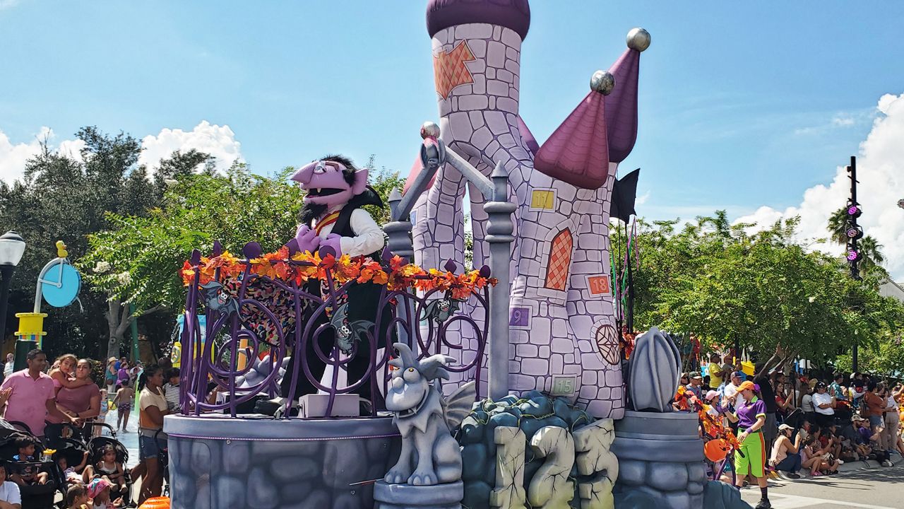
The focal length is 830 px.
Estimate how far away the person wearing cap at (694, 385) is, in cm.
1036.7
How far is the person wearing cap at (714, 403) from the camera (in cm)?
1028.1
